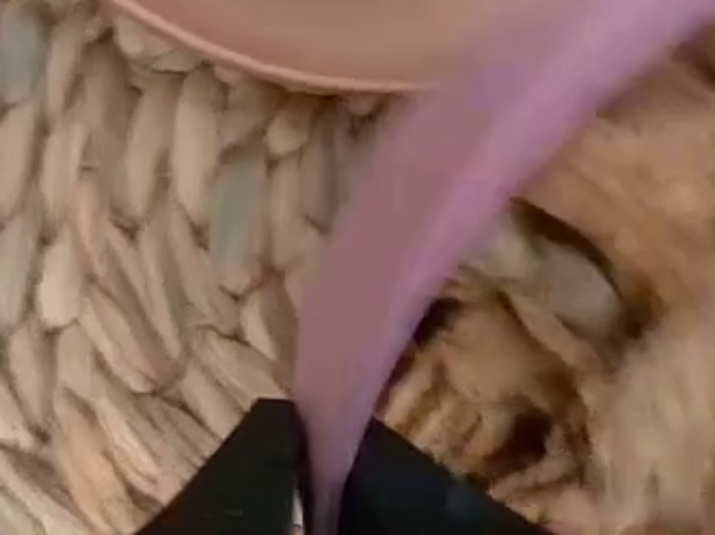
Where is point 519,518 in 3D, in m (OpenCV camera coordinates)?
(0.015, 0.024, 0.069)

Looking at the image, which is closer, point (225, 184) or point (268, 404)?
point (268, 404)

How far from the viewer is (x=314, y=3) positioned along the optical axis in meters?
0.154

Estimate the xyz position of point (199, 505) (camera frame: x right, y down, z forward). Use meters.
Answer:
(-0.016, 0.024, 0.067)

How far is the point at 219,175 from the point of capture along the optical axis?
15.5cm

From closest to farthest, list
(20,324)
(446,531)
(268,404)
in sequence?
(446,531), (268,404), (20,324)

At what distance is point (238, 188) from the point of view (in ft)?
0.514

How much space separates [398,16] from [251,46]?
0.033 m

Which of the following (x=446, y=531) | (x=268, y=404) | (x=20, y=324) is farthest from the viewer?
(x=20, y=324)

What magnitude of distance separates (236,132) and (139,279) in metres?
0.039

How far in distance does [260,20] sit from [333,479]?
4.04 inches

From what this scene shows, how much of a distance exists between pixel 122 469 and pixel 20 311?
43mm

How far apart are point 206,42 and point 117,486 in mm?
100

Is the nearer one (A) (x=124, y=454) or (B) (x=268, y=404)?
(B) (x=268, y=404)

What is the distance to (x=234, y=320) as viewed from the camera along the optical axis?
15.8 centimetres

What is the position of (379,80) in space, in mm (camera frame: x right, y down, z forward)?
(4, -40, 154)

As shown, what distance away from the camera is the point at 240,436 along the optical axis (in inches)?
3.42

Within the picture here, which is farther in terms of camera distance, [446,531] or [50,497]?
[50,497]

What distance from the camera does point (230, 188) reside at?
0.513 ft

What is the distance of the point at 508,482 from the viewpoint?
0.152m

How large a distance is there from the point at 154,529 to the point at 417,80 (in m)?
0.118

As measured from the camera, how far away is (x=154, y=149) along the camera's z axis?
0.492 ft

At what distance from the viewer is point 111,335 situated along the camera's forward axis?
0.148 metres
